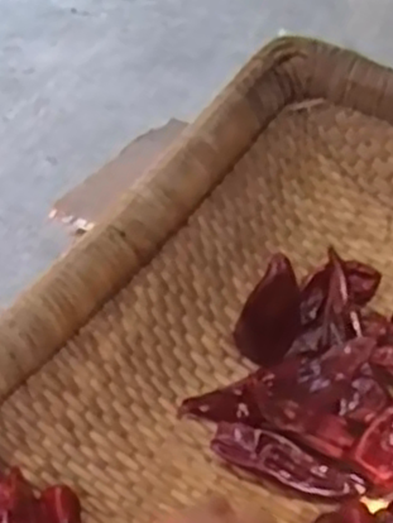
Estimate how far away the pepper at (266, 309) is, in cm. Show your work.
Edge pixels: (293, 270), (243, 355)
True size ≈ 6.7 cm
Size in the image = sqrt((293 - 243)^2 + (355 - 270)^2) = 99 px
Focal length ≈ 790 px
Distance = focal length * true size / size in the image = 790 * 6.7 / 99 = 53.5 cm
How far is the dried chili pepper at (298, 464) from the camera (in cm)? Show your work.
Edge pixels: (215, 430), (363, 494)
True size ≈ 10.1 cm
Size in the image = sqrt((363 - 215)^2 + (494 - 430)^2) = 161 px
Distance = focal length * true size / size in the image = 790 * 10.1 / 161 = 49.6 cm
